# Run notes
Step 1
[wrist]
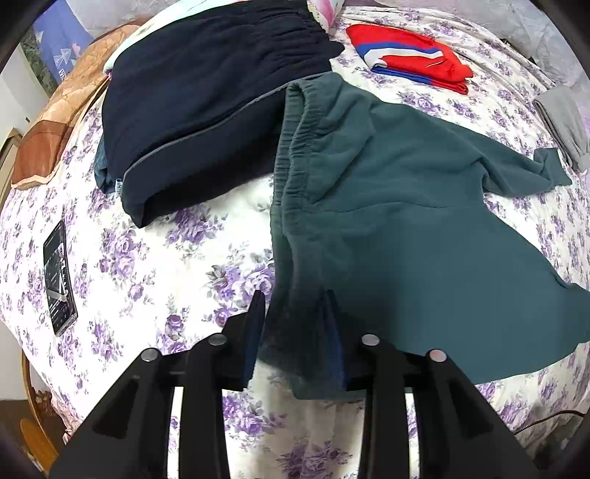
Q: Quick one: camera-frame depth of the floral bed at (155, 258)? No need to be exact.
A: From the lens, the floral bed at (155, 258) is about 180 millimetres away.
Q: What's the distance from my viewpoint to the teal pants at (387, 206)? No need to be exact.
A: From the lens, the teal pants at (387, 206) are about 175 millimetres away.
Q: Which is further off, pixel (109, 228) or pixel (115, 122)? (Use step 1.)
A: Of pixel (109, 228) and pixel (115, 122), the more remote from the camera is pixel (109, 228).
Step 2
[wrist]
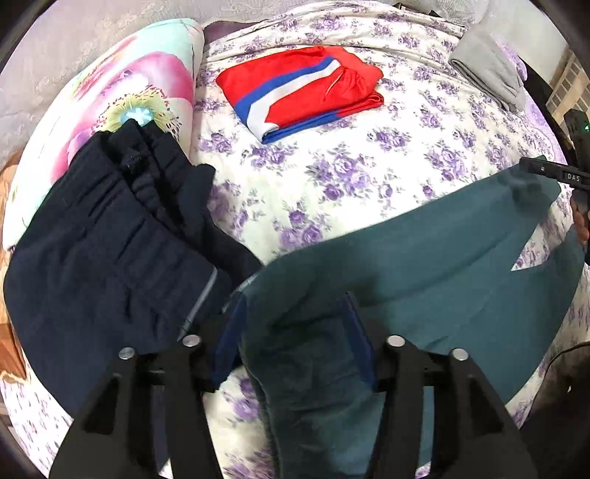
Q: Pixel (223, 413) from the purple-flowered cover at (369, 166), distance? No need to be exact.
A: Straight-line distance, pixel (223, 413) to the purple-flowered cover at (369, 166): 291 millimetres.
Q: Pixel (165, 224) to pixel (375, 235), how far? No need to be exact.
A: The real-world distance between pixel (165, 224) and pixel (375, 235) is approximately 166 millimetres.
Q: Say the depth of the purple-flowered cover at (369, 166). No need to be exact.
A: Seen from the camera, the purple-flowered cover at (369, 166) lies at a depth of 238 millimetres.
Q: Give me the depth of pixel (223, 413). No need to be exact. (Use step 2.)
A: From where the picture was taken, pixel (223, 413) is about 146 millimetres away.
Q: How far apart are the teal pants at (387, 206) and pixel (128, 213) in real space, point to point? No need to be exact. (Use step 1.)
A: The estimated distance from pixel (128, 213) to the teal pants at (387, 206) is 217 millimetres.
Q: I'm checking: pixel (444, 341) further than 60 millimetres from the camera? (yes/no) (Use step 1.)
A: Yes
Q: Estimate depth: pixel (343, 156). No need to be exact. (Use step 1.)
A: The z-distance from the camera to pixel (343, 156) is 167 millimetres.
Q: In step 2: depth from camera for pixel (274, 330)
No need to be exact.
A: Pixel (274, 330) sits 163 millimetres from the camera.
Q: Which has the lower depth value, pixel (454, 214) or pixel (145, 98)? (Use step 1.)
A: Checking pixel (454, 214) against pixel (145, 98), the one with less depth is pixel (145, 98).
